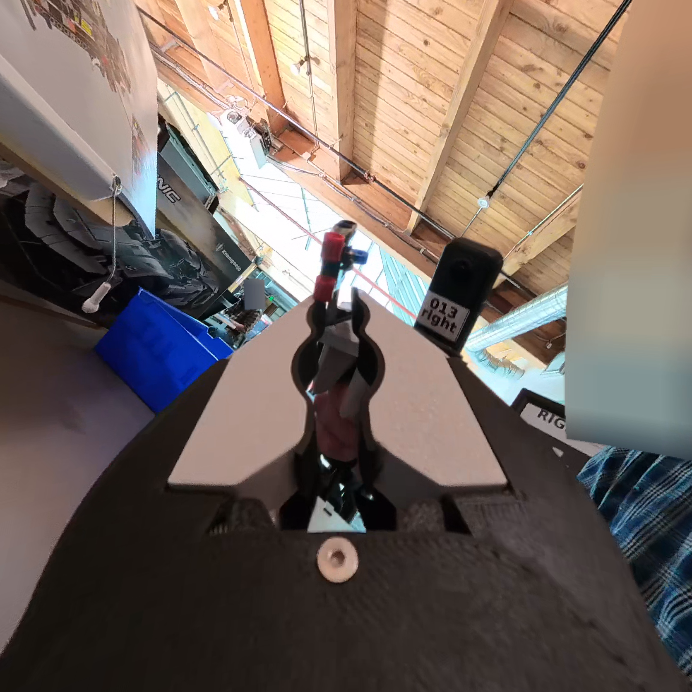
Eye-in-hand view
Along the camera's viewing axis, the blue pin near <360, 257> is 0.13 m out.
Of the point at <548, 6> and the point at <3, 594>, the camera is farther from the point at <548, 6>.
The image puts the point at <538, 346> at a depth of 4.25 m.
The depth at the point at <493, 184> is 3.22 m.
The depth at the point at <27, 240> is 0.41 m.
